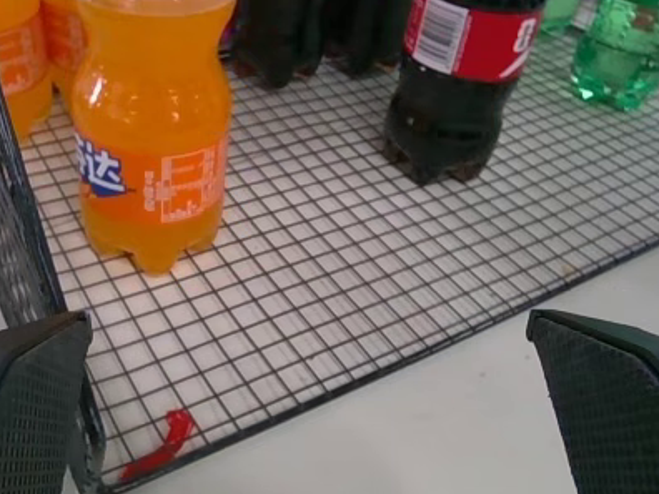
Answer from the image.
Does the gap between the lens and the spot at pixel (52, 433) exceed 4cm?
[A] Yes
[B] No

A

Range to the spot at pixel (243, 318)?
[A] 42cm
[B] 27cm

B

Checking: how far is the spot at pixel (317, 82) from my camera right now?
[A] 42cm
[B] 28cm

A

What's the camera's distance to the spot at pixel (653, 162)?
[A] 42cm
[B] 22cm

A

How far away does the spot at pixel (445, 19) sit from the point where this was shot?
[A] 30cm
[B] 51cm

A

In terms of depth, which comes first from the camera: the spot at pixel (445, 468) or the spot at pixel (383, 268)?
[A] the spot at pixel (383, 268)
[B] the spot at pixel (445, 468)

B

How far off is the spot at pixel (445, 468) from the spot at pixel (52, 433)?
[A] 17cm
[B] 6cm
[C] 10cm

A

